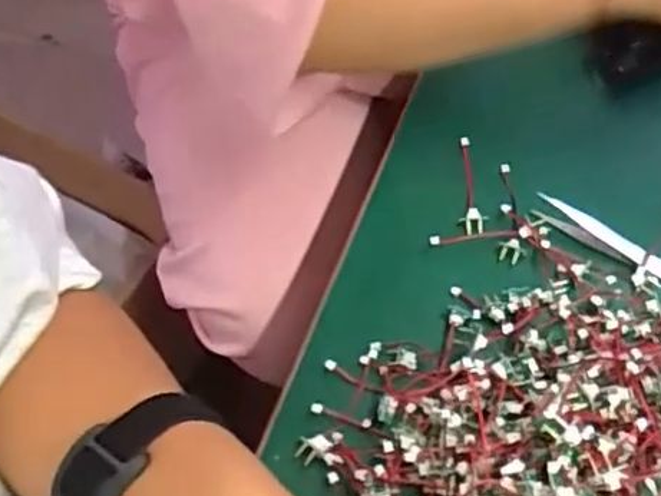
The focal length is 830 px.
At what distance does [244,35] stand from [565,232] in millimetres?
221

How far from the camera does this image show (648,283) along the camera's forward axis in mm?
443

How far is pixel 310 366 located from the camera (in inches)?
17.09

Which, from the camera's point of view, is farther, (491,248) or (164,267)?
(164,267)

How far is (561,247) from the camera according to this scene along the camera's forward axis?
457mm

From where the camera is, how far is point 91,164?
1.031 metres

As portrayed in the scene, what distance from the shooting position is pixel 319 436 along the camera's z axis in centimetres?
41.2

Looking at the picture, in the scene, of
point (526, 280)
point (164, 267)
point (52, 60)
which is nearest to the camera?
point (526, 280)

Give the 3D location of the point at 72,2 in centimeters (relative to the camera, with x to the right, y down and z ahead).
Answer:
(-48.9, -46.9, 159.6)

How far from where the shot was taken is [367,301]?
1.482 ft

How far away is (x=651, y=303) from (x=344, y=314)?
0.163m

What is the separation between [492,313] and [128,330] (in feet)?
0.598

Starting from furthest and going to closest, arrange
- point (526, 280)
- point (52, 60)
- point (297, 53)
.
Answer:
point (52, 60) > point (297, 53) > point (526, 280)

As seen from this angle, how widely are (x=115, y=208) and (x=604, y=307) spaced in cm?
71.7

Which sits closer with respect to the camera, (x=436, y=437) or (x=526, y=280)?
(x=436, y=437)

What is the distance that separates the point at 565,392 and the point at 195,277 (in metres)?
0.366

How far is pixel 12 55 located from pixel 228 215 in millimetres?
1224

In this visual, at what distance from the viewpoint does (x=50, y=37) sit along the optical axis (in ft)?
5.415

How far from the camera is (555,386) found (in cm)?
39.7

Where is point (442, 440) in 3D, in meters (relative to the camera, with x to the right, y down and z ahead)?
(0.053, 0.089, 0.394)

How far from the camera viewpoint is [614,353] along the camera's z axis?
41.4 centimetres

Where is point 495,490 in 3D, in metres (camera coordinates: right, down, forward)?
(0.070, 0.102, 0.357)

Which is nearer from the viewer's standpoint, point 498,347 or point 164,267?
point 498,347
